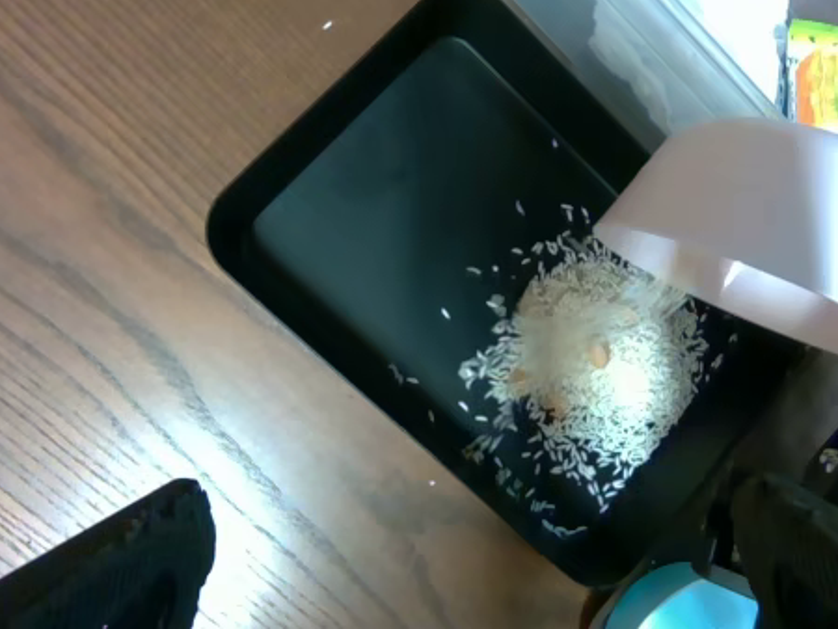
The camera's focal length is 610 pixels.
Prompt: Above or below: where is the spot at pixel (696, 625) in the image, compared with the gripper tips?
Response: below

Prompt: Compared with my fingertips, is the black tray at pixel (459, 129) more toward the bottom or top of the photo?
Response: top

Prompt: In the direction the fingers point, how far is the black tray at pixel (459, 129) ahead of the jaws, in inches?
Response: 10.6

